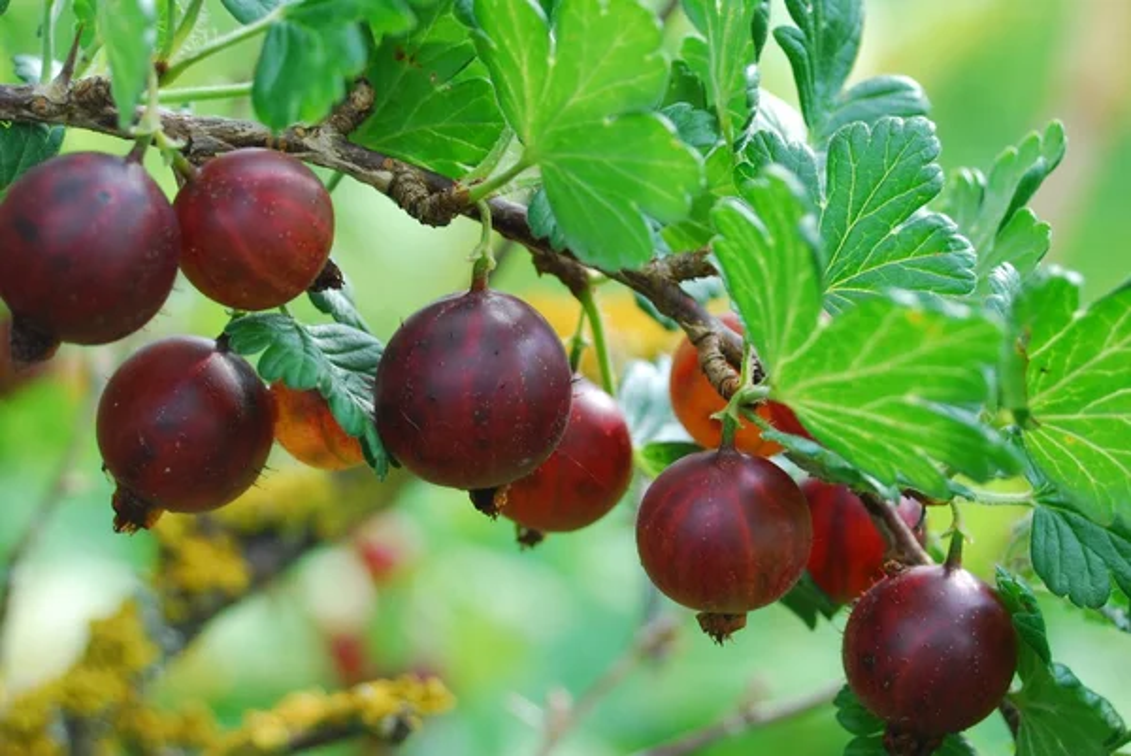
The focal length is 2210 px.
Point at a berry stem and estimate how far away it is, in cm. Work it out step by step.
Location: (598, 338)
Edge pixels: (585, 287), (613, 394)
Apparent size = √((613 − 585)² + (394 − 287)²) = 111 px
Real size ≈ 1.2 cm
Depth = focal length × real size ÷ apparent size = 2210 × 1.2 ÷ 111 = 23.9 cm
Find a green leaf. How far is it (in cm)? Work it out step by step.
Location: (901, 391)
Edge pixels: (796, 355), (1016, 459)
Apparent size = √((1016 − 796)² + (459 − 355)²) = 243 px
Real size ≈ 2.0 cm
Depth = focal length × real size ÷ apparent size = 2210 × 2.0 ÷ 243 = 18.2 cm
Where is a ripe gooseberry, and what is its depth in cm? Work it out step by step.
Location: (474, 391)
Edge pixels: (408, 468), (538, 313)
Apparent size = √((538 − 408)² + (468 − 313)²) = 202 px
Real size ≈ 1.8 cm
Depth = focal length × real size ÷ apparent size = 2210 × 1.8 ÷ 202 = 19.7 cm
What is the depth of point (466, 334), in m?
0.192
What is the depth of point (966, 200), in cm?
23.4
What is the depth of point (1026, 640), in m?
0.204
